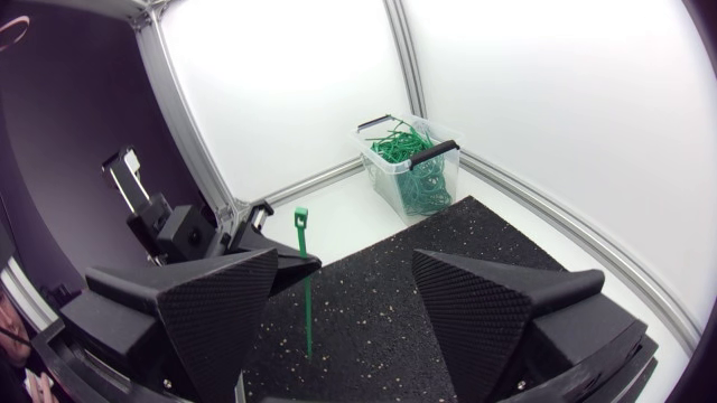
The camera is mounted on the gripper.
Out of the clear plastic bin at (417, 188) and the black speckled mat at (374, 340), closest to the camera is the black speckled mat.
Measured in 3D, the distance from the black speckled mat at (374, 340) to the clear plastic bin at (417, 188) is 309 mm.
